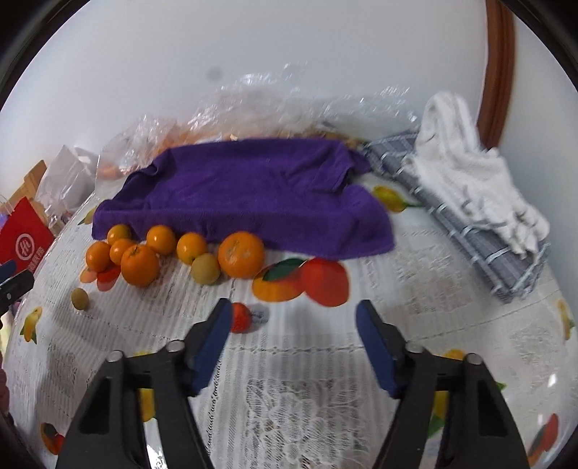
Straight-line distance, the white towel at (466, 173) to the small red fruit at (241, 318): 29.6 centimeters.
The range from the camera to the white towel at (466, 173) is 20.6 centimeters.
The range from the camera to the oranges at (240, 254) is 17.5 centimeters.
Along the camera's viewing axis, the small red fruit at (241, 318) is 14.9 centimeters out.
Relative to the camera, the grey checked cloth at (481, 249) sits at a depth of 17.1 centimeters.
Seen from the camera, the surface at (387, 406) lies at a depth of 10.9 centimeters.
